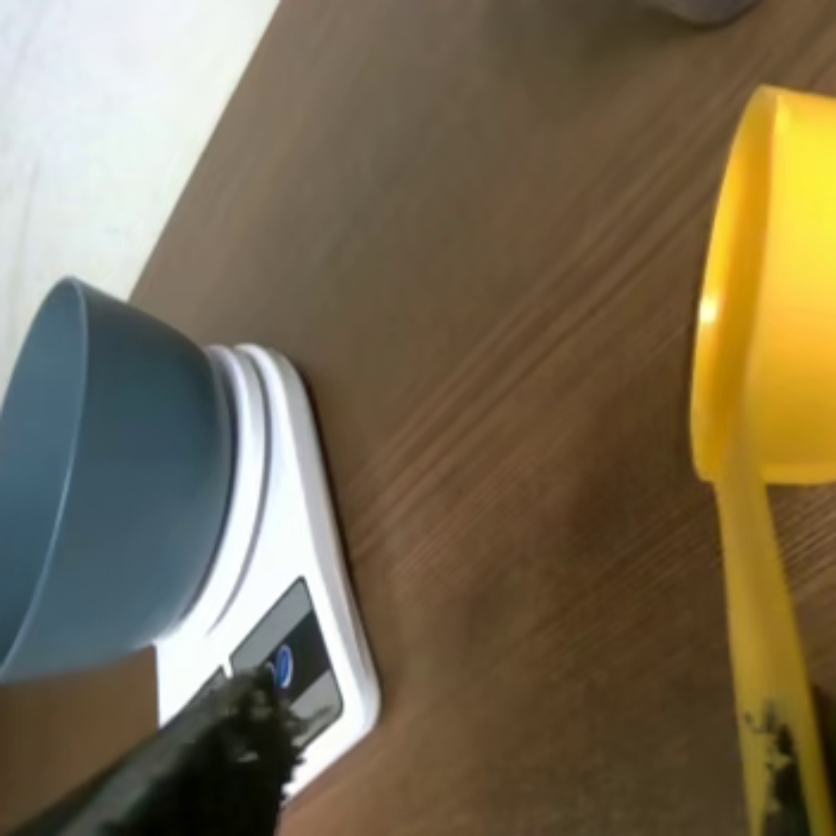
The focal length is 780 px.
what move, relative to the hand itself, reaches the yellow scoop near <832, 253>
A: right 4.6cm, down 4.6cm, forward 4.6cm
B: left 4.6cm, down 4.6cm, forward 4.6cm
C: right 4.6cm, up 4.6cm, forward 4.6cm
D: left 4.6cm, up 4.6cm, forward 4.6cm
C
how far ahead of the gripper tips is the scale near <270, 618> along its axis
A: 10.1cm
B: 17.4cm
B
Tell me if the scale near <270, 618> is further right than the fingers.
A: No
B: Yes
A
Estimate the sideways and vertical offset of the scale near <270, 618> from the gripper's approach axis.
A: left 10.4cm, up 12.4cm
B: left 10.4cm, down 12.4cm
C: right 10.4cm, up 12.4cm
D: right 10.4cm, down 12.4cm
B
